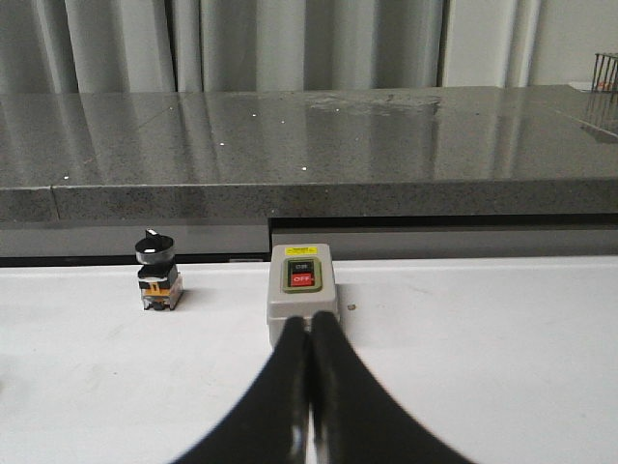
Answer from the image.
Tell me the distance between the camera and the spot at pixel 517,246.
55.4 cm
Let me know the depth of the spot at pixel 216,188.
50.6 cm
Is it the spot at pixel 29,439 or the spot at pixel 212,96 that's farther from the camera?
the spot at pixel 212,96
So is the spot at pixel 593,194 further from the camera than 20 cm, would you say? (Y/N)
Y
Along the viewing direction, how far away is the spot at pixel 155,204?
51.1 cm
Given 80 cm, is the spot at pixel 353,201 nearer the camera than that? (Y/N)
Y
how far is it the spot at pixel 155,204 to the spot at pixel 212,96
56.0 cm
